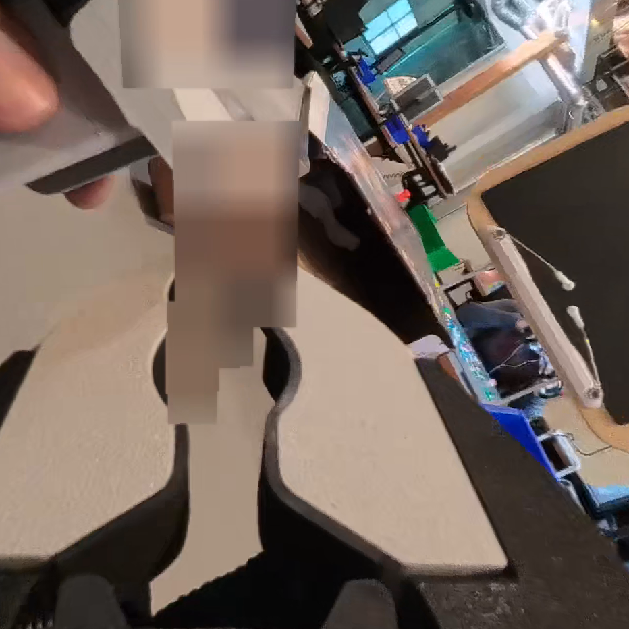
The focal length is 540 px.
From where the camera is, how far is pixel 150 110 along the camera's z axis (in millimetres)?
104

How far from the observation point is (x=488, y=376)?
2474 mm

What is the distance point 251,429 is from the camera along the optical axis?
30.2cm

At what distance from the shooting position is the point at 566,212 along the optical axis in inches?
25.75

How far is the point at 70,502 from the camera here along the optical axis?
0.066 m

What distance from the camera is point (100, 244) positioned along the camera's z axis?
0.834 feet

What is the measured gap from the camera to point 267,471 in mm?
75

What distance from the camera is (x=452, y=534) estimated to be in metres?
0.072
